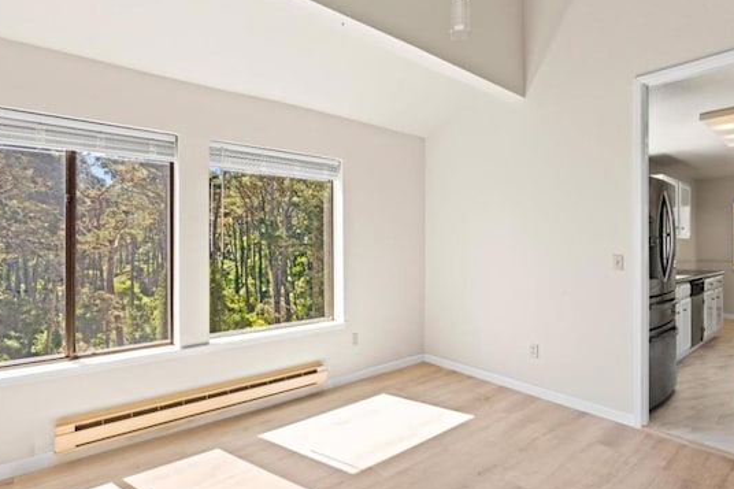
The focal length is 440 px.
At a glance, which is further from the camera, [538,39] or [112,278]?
[538,39]

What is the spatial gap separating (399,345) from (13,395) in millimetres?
3046

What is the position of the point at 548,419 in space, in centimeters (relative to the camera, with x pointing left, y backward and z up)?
(-132, -315, -127)

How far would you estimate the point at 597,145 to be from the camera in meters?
3.18

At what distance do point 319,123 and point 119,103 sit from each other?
1555mm

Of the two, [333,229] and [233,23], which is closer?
[233,23]

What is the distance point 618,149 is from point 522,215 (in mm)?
898

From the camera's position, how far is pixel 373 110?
13.0 feet

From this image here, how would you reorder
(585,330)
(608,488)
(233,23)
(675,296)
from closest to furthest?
(608,488) → (233,23) → (585,330) → (675,296)

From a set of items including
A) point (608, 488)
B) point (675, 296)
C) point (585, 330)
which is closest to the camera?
point (608, 488)

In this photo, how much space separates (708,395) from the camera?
3542 mm

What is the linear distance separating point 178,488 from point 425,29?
3.05 m

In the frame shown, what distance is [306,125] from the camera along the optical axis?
147 inches

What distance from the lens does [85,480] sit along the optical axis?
8.00 ft

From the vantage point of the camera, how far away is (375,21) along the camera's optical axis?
2.53m

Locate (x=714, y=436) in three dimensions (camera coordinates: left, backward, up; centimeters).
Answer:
(-225, -280, -124)

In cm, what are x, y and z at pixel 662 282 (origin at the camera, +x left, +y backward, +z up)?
(-236, -344, -31)

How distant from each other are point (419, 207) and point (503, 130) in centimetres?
118

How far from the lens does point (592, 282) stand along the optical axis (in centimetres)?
325

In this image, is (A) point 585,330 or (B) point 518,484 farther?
(A) point 585,330

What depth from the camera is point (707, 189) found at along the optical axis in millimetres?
7397

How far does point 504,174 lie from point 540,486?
2469 mm

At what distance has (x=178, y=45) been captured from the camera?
8.95ft
